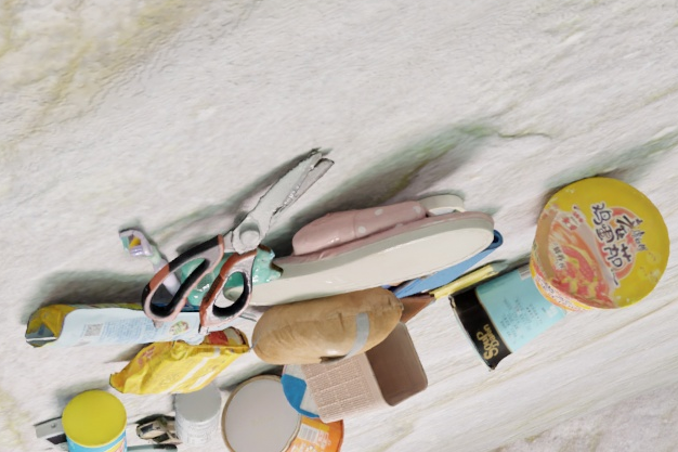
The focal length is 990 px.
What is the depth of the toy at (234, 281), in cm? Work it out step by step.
Edge pixels: (180, 276), (275, 254)
Actual size parallel to the image plane ~ 8.5 cm
Apparent size = sqrt((275 - 180)**2 + (276 - 254)**2) = 98 px
Depth = focal length * actual size / apparent size = 990 * 8.5 / 98 = 85.9 cm
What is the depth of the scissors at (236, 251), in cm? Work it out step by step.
Edge pixels: (126, 248), (333, 161)
Actual size parallel to the image plane ~ 18.6 cm
Apparent size = sqrt((333 - 126)**2 + (248 - 161)**2) = 225 px
Depth = focal length * actual size / apparent size = 990 * 18.6 / 225 = 81.8 cm
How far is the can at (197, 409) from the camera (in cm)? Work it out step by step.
Edge pixels: (198, 389), (197, 444)
Actual size parallel to the image plane ~ 7.1 cm
Apparent size = sqrt((198 - 197)**2 + (444 - 389)**2) = 55 px
Depth = focal length * actual size / apparent size = 990 * 7.1 / 55 = 127.8 cm
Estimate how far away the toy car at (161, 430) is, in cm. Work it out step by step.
Edge pixels: (135, 428), (178, 430)
Actual size parallel to the image plane ~ 5.9 cm
Apparent size = sqrt((178 - 135)**2 + (430 - 428)**2) = 43 px
Depth = focal length * actual size / apparent size = 990 * 5.9 / 43 = 135.8 cm
